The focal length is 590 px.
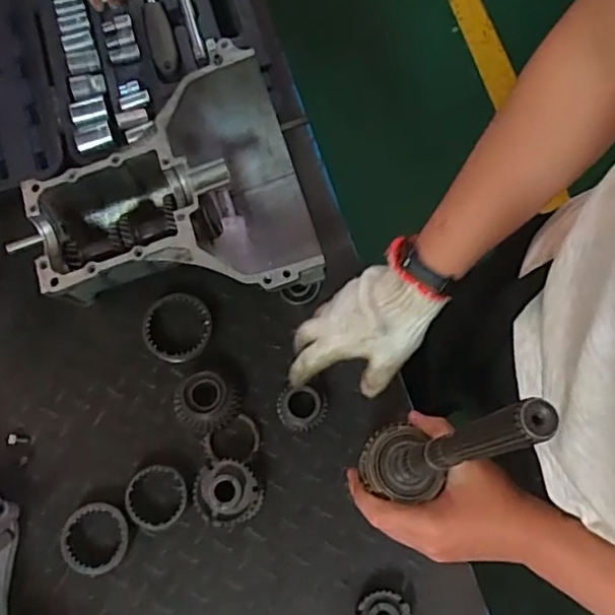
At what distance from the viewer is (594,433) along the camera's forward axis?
0.315 m

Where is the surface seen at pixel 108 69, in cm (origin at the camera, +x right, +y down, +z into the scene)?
(-26.2, -31.2, 77.3)

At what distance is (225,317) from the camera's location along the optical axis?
0.723 metres

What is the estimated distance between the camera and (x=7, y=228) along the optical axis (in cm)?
73.2

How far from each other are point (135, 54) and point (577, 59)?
60.8cm

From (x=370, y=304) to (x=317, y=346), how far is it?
0.075m

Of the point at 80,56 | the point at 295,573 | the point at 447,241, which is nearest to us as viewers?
the point at 447,241

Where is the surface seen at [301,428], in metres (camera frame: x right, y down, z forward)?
(-0.006, 0.137, 0.665)

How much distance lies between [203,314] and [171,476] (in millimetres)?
186

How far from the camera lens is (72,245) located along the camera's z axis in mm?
686

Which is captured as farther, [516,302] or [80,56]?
[80,56]

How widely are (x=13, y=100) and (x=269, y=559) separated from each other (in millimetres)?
679

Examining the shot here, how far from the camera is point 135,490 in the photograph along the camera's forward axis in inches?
25.23

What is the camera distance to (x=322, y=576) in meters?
0.629

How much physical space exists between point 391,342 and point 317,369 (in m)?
0.084

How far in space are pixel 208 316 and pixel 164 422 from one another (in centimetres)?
13.1

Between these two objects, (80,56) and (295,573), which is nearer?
(295,573)

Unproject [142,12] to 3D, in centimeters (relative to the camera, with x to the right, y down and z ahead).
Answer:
(-22.1, -39.6, 79.1)

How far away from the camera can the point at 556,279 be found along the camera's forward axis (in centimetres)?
38.5

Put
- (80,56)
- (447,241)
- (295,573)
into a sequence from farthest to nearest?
(80,56)
(295,573)
(447,241)

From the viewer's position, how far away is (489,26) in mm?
1658

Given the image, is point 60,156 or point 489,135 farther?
point 60,156

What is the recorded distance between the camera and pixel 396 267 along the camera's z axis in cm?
52.1
